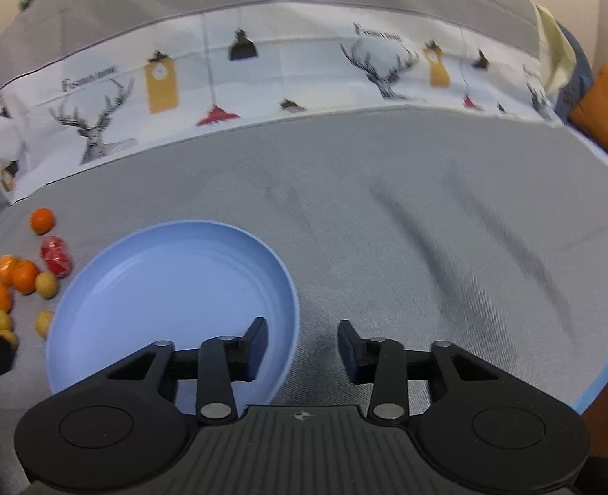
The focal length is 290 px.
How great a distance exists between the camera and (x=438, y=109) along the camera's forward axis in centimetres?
60.4

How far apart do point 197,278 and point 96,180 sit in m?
0.273

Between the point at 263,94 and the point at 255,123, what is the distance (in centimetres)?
10.8

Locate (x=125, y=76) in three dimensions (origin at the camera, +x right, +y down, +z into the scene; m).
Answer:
(-0.352, -0.343, 0.427)

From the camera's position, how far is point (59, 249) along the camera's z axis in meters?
0.224

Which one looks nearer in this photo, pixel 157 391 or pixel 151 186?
pixel 157 391

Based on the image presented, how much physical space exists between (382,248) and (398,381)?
19.0cm

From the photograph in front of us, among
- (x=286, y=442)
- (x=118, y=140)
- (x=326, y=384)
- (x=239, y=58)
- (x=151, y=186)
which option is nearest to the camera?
(x=286, y=442)

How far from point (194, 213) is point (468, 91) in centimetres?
74.3

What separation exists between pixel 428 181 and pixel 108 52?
2.070 feet

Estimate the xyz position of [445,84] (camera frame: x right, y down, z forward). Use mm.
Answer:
(351, -409, 588)

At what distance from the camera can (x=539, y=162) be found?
1.552ft

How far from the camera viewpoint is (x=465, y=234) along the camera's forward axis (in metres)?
0.269

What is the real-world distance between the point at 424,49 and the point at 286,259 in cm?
64.5

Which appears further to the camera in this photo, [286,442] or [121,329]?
[121,329]

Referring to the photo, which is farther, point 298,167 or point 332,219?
point 298,167

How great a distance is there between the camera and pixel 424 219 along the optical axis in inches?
11.17

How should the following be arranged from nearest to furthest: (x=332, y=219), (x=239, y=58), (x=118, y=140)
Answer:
(x=332, y=219)
(x=118, y=140)
(x=239, y=58)

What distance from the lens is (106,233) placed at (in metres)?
0.258

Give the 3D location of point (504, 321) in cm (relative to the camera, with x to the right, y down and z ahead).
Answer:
(16.4, 5.9, 19.2)

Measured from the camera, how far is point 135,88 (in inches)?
17.49

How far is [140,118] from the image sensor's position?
1.508 ft

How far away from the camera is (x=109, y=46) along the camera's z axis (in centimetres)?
38.2
